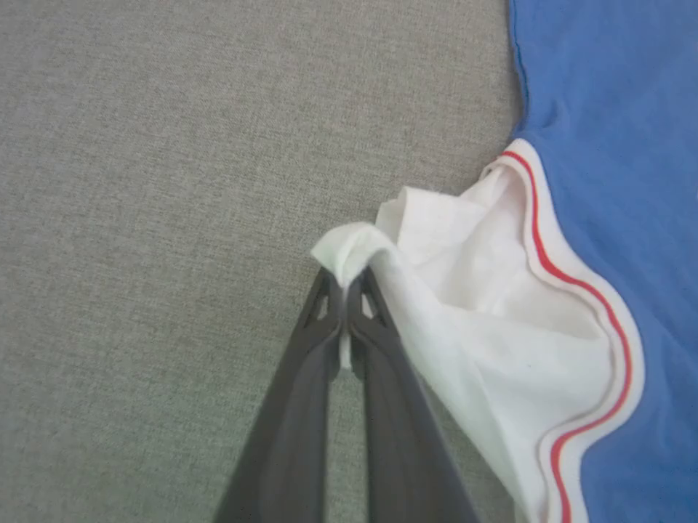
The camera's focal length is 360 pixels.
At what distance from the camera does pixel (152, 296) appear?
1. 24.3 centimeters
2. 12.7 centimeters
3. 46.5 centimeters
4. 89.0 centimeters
2. 12.7 centimeters
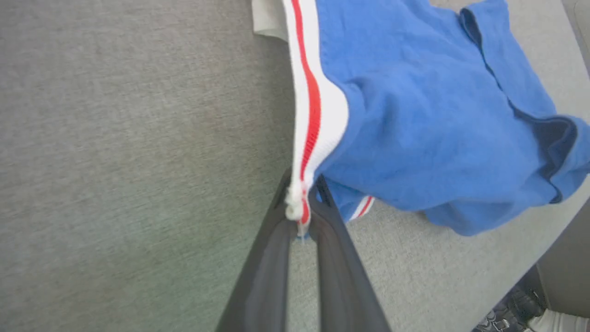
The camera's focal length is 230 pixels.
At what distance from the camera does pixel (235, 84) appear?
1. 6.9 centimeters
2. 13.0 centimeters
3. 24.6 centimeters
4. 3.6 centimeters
2. 13.0 centimeters
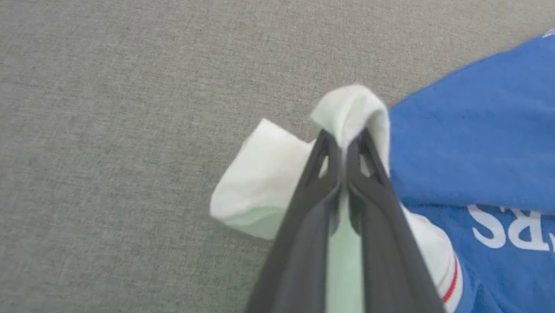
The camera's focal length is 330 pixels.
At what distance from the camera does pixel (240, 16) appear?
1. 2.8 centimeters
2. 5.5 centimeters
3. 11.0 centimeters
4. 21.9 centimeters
4. 21.9 centimeters
